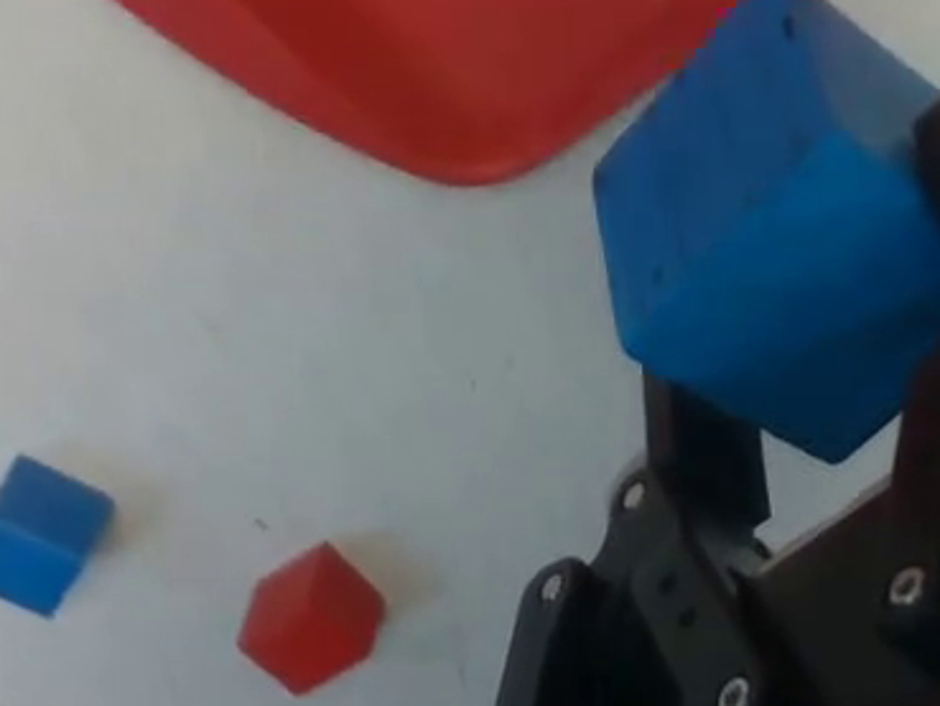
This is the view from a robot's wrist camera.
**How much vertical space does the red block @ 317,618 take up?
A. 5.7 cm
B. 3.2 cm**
B.

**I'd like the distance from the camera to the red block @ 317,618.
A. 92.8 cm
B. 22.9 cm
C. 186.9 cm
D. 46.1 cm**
D.

